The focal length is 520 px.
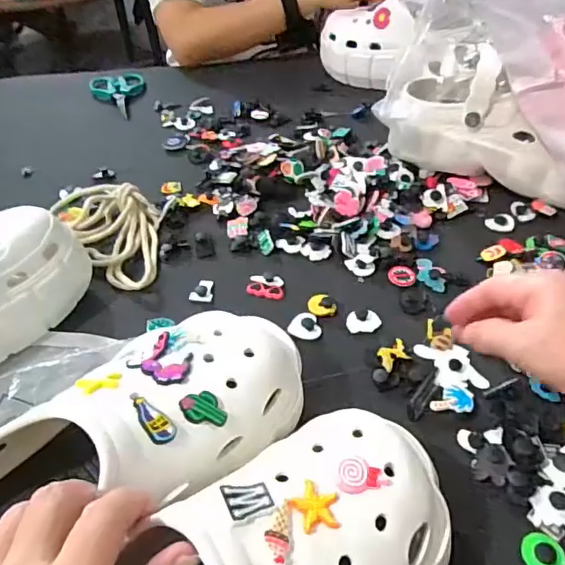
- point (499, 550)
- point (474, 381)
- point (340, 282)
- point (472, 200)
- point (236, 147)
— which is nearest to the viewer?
point (499, 550)

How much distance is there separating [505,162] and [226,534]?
480mm

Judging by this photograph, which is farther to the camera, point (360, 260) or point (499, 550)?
point (360, 260)

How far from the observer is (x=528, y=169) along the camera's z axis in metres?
0.550

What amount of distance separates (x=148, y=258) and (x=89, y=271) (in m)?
0.059

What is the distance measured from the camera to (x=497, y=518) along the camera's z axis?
327mm

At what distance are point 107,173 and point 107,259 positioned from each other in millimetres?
176

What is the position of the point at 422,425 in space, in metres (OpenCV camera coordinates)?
(0.100, 0.102, 0.376)

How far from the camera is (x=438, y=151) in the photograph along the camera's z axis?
1.885 feet

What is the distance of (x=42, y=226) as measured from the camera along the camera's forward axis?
442 millimetres

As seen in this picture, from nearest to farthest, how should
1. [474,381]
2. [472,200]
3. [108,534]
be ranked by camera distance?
1. [108,534]
2. [474,381]
3. [472,200]

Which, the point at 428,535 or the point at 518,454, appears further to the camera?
the point at 518,454

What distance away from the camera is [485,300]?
35.2 cm

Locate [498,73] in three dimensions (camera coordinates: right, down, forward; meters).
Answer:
(0.214, -0.207, 0.519)

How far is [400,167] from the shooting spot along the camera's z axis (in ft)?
1.964

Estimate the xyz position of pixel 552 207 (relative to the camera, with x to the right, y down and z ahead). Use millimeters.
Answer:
(282, -79, 548)

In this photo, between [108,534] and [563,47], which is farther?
[563,47]

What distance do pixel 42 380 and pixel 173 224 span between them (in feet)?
0.785

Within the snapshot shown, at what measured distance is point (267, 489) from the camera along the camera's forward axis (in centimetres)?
25.6

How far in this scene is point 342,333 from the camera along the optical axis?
448mm

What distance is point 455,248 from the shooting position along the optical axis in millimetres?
517

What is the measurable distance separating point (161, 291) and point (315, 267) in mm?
149

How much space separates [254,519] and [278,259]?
12.16 inches
